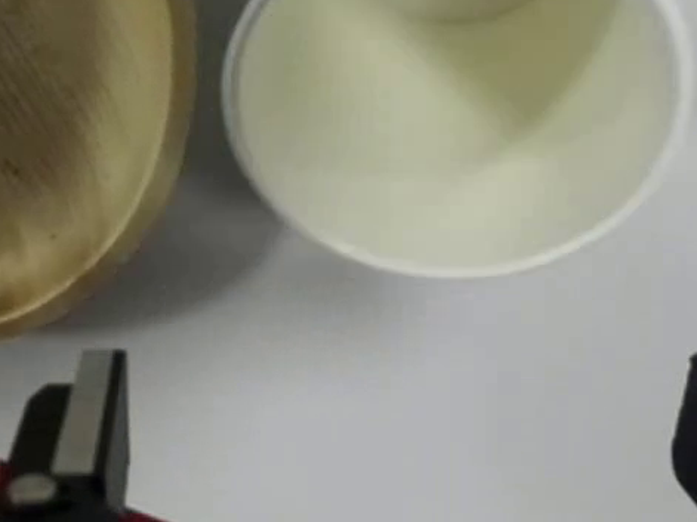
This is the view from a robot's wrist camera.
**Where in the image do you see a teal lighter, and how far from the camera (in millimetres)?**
not in this picture

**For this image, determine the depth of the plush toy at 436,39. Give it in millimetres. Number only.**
plush toy not visible

**Checking: how far is the point at 503,14 from the point at 290,499 (millimetres)? Number only.**
233

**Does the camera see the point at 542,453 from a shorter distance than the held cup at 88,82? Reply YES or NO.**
not in view

**What's the spatial distance between the short cream cup at 450,87 and the point at 403,405 (millimetres)? Number only.**
152

